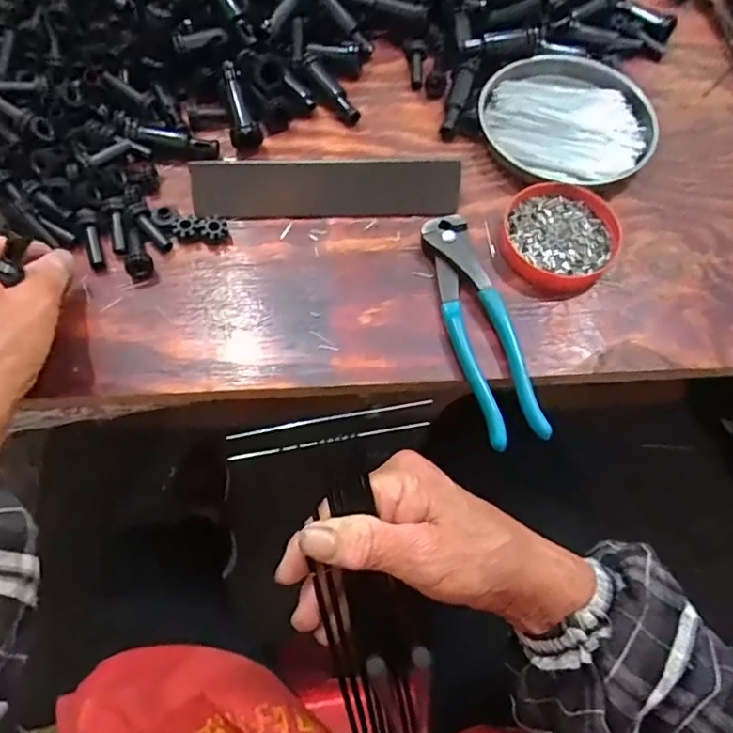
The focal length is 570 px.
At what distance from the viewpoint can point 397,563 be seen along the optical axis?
262 mm

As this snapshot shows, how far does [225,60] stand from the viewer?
1.464ft

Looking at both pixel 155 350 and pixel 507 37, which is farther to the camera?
pixel 507 37

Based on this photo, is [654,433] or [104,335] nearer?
[104,335]

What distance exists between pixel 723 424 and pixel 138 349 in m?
1.130

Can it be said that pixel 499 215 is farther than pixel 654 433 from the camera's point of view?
No

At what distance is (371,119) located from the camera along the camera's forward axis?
46.2 centimetres

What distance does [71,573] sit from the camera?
1068 millimetres

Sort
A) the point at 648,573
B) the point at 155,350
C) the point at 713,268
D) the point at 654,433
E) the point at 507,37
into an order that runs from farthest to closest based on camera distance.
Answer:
the point at 654,433, the point at 507,37, the point at 713,268, the point at 155,350, the point at 648,573

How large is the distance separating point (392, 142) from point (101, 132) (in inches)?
8.50

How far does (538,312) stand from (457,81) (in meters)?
0.218

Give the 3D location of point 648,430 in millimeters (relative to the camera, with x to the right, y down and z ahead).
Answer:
(536, 122, 1078)

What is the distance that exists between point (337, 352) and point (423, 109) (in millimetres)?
234

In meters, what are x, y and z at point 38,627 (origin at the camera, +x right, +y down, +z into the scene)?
(-0.599, 0.477, 1.038)

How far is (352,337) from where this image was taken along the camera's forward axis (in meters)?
0.379

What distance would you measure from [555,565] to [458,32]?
430 millimetres

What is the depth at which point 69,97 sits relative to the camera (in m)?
0.417

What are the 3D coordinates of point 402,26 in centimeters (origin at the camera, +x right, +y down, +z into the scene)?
(3.1, -29.2, 48.7)

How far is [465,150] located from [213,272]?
0.721ft

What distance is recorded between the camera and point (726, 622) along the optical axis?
3.326 feet

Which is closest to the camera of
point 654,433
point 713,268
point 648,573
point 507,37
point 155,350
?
point 648,573

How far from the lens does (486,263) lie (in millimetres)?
409

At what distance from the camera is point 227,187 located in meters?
0.418
